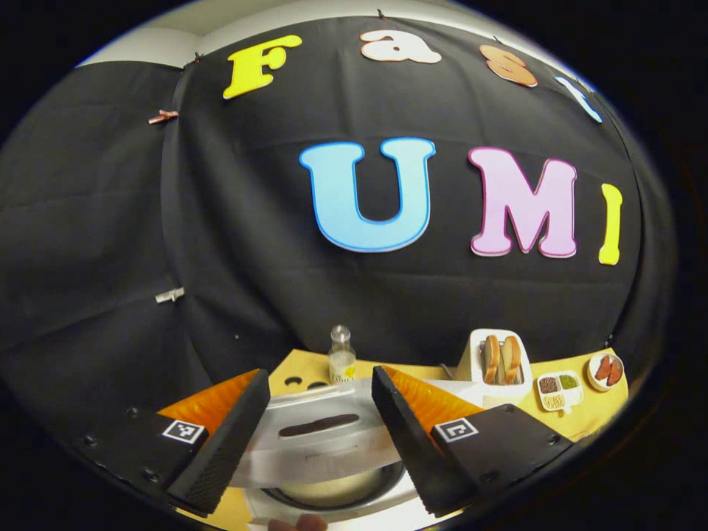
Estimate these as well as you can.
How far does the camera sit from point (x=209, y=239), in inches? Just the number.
24.8

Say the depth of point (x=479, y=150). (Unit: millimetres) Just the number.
452

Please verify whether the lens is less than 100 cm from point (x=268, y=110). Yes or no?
yes

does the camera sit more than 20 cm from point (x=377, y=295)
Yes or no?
yes

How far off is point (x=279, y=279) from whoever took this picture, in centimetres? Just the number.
62.9

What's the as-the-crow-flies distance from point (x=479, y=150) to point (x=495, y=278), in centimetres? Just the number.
35.9

